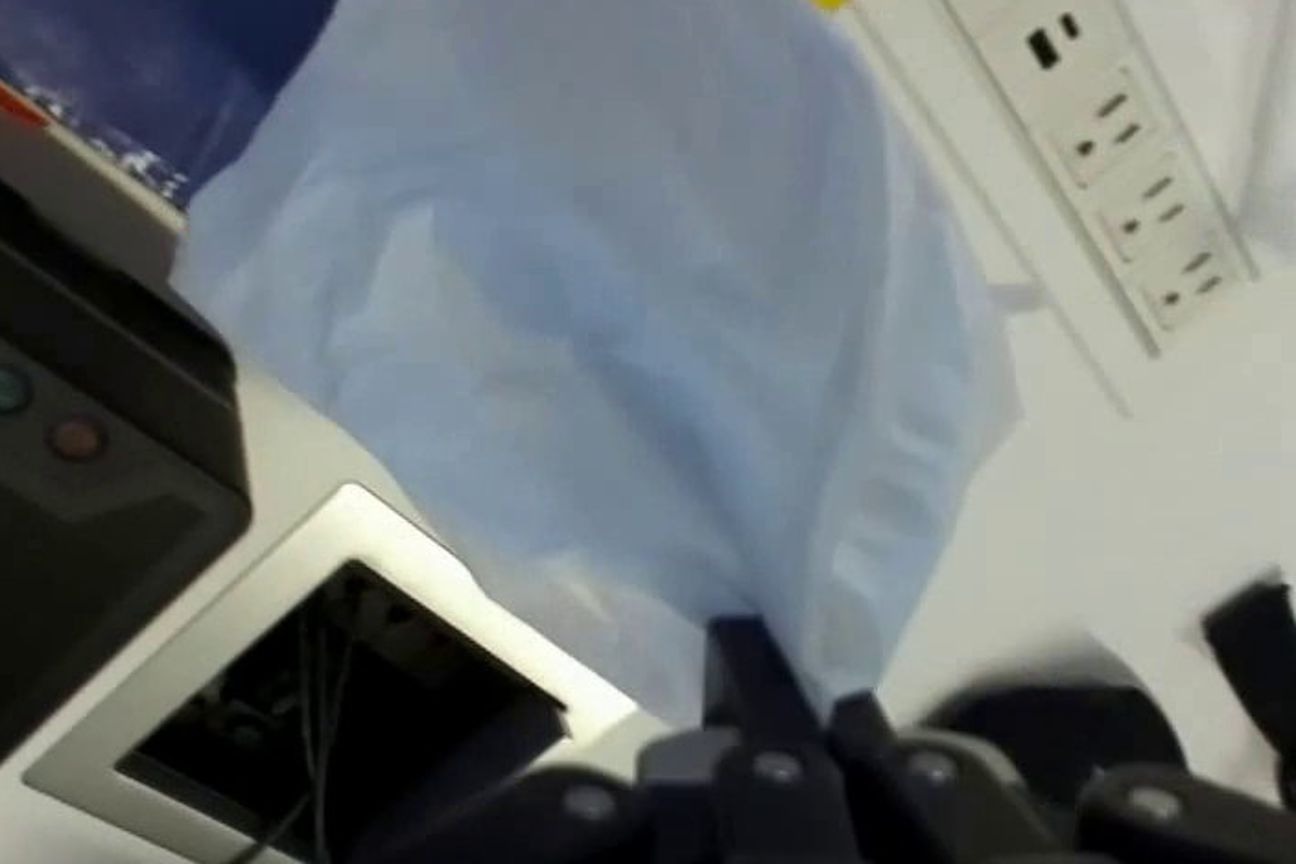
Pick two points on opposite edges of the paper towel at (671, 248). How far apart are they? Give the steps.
True size ~ 7.2 cm
Opposite edges: (435, 526), (849, 41)
Size in the image = sqrt((849 - 435)**2 + (526 - 41)**2) = 638 px
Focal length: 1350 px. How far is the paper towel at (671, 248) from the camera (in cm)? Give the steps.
Distance from the camera = focal length * true size / size in the image = 1350 * 7.2 / 638 = 15.2 cm
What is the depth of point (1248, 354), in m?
0.486
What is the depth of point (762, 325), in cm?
15.3
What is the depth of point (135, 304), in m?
0.343
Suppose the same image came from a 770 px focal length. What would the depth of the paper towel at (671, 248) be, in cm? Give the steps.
Distance from the camera = focal length * true size / size in the image = 770 * 7.2 / 638 = 8.7 cm
